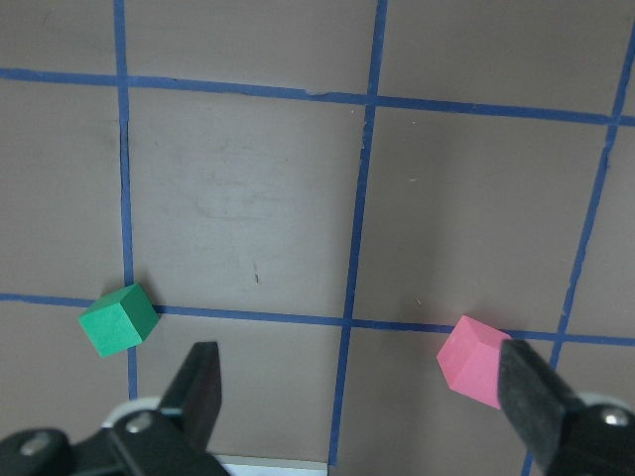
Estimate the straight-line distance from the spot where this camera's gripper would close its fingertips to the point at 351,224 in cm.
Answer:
32.7

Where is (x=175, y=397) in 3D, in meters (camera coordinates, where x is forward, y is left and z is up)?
(0.112, 0.036, -0.039)

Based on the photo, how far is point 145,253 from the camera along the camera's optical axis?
1.608 feet

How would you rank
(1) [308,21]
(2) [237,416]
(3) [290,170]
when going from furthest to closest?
(2) [237,416]
(3) [290,170]
(1) [308,21]

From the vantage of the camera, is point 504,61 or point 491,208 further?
point 491,208

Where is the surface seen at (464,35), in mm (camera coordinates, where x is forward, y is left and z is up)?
(429, -129, 187)

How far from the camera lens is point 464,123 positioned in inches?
17.80

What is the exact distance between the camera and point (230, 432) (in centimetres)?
55.4

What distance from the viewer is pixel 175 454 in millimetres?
84

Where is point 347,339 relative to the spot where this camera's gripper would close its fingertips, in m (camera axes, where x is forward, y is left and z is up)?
(0.360, -0.013, -0.076)

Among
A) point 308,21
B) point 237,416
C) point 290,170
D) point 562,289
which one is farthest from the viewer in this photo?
point 237,416

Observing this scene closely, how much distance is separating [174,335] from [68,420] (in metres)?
0.177

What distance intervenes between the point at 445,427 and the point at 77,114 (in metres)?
0.528

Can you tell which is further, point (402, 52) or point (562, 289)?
point (562, 289)

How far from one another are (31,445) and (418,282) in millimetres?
438

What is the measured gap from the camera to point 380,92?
0.444 meters

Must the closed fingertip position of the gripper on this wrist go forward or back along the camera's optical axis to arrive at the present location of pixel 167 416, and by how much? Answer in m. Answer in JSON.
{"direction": "back", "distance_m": 0.052}

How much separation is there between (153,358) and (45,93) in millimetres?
297

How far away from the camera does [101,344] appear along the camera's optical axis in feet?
1.515

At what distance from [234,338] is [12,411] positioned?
0.286 meters

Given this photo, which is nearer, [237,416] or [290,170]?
[290,170]

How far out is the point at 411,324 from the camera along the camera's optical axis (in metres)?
0.514

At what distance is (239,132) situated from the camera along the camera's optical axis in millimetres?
454

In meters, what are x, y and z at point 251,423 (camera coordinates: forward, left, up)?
(0.551, 0.088, -0.222)

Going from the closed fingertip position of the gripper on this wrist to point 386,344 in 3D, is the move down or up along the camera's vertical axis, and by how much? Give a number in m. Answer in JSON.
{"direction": "down", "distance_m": 0.082}

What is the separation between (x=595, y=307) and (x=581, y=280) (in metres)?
0.039

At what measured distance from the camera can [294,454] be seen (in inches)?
22.18
